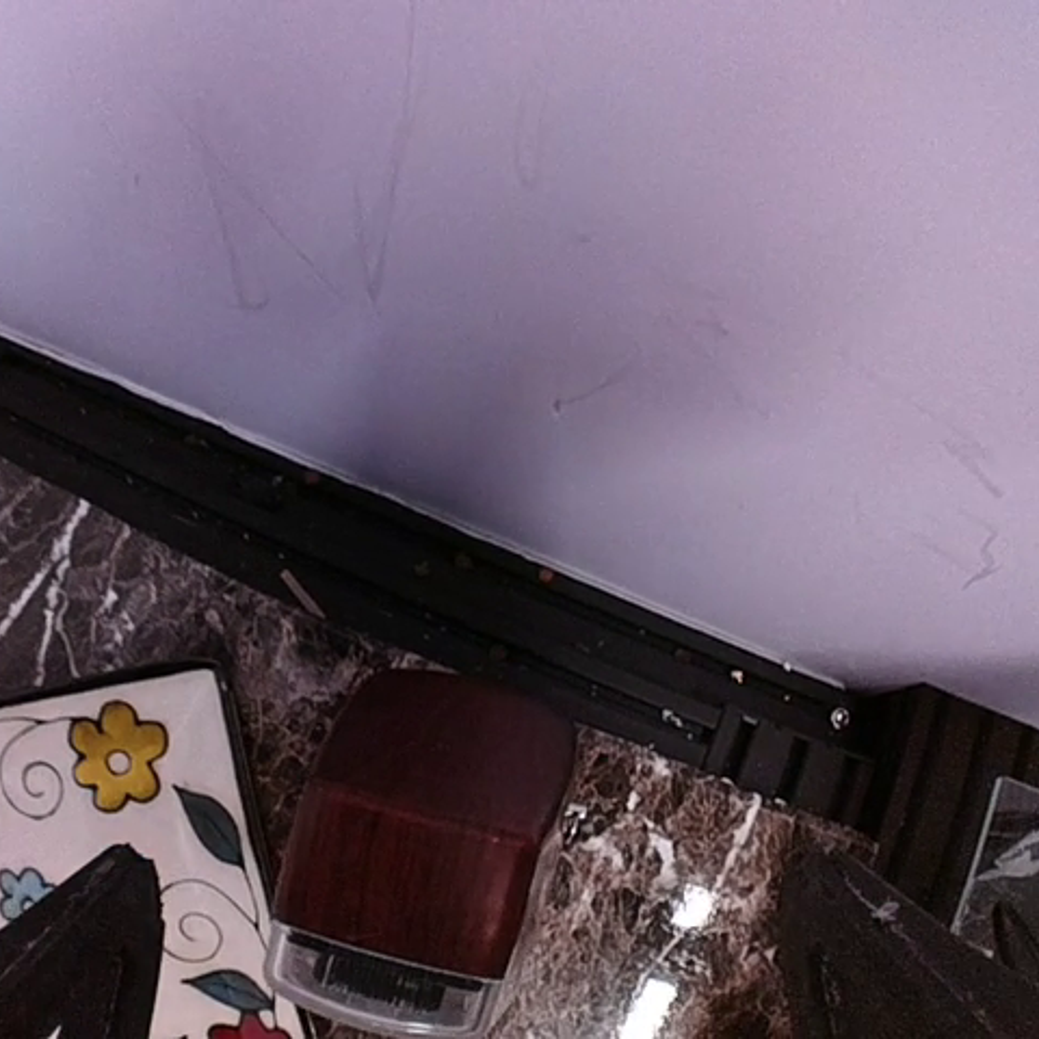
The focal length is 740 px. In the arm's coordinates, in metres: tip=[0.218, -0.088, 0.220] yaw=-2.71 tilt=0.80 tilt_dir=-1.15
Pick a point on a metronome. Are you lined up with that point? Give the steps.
Metronome: pixel (423, 834)
Where the gripper would land if lowered straight down: (469, 890)
Error right in the image ≈ -0.007 m
Error up in the image ≈ 0.009 m
Image right, in the arm's axes = (cos(yaw), sin(yaw)) = (cos(-2.71), sin(-2.71)) = (-0.908, -0.418)
Image up, in the arm's axes = (-sin(yaw), cos(yaw)) = (0.418, -0.908)
Move = error right * image right + error up * image up = -0.007 * (-0.908, -0.418) + 0.009 * (0.418, -0.908) = (0.010, -0.005) m
Target = tip + move = (0.218, -0.088) + (0.010, -0.005) = (0.228, -0.093) m
Length of the move = sqrt(0.010^2 + (-0.005)^2) = 0.011 m
Lined up (within 0.02 m)? 0.011 < 0.02, so yes
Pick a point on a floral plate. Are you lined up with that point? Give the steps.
Floral plate: pixel (33, 780)
Where the gripper would land if lowered straight down: (469, 890)
Error right in the image ≈ -0.195 m
Error up in the image ≈ 0.006 m
Image right, in the arm's axes = (cos(yaw), sin(yaw)) = (cos(-2.71), sin(-2.71)) = (-0.908, -0.418)
Image up, in the arm's axes = (-sin(yaw), cos(yaw)) = (0.418, -0.908)
Move = error right * image right + error up * image up = -0.195 * (-0.908, -0.418) + 0.006 * (0.418, -0.908) = (0.180, 0.076) m
Target = tip + move = (0.218, -0.088) + (0.180, 0.076) = (0.398, -0.012) m
Length of the move = sqrt(0.180^2 + 0.076^2) = 0.195 m
Lined up (within 0.02 m)? 0.195 >= 0.02, so no
